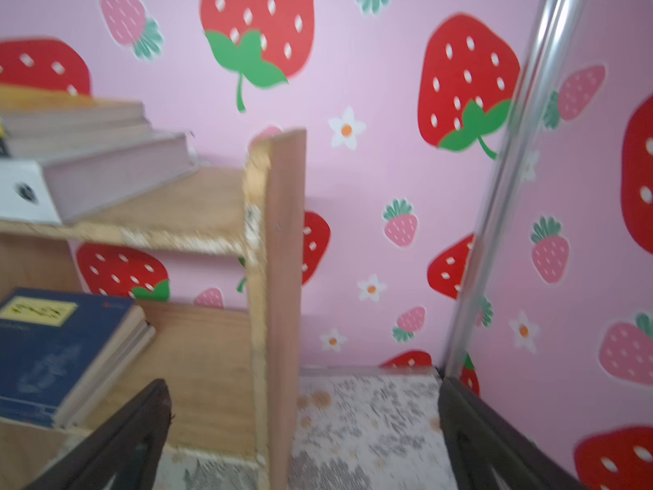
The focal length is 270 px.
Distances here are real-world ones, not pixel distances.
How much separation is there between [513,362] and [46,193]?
65.0 centimetres

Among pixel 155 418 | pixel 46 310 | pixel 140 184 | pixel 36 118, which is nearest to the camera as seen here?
pixel 155 418

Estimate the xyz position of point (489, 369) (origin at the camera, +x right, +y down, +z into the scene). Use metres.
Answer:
(0.314, 0.227, 0.569)

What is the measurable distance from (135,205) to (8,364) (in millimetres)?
250

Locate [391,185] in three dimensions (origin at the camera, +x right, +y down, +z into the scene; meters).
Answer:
(0.116, -0.102, 0.512)

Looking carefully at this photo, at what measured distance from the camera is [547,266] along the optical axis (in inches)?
17.54

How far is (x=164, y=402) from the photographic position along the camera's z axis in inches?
3.49

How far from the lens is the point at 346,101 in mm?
450

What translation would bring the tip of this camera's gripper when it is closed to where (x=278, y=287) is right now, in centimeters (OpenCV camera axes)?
(-3.2, -1.6, 12.9)

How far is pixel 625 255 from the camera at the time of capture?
0.346 meters

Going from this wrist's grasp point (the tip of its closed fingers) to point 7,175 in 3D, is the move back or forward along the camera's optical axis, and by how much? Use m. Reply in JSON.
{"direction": "forward", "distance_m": 0.068}

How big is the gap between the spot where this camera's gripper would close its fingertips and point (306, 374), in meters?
0.565

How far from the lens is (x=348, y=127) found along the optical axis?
18.36 inches

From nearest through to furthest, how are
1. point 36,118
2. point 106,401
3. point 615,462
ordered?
1. point 36,118
2. point 106,401
3. point 615,462

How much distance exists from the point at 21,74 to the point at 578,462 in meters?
0.957

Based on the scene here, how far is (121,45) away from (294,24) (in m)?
0.264

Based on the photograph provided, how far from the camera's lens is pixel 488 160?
512mm

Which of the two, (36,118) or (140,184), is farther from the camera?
(140,184)

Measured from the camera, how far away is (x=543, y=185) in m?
0.453

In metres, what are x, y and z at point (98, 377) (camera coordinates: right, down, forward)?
(-0.249, 0.136, 0.283)

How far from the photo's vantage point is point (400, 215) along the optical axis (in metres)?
0.537

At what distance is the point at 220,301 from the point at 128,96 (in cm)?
38.2

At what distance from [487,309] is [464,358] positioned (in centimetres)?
13.7

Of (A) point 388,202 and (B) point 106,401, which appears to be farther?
(A) point 388,202

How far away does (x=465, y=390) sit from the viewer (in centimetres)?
8.9

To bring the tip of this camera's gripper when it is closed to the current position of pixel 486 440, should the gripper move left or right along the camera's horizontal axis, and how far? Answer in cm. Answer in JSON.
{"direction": "right", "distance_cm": 5.0}

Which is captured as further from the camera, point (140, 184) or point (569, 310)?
point (569, 310)
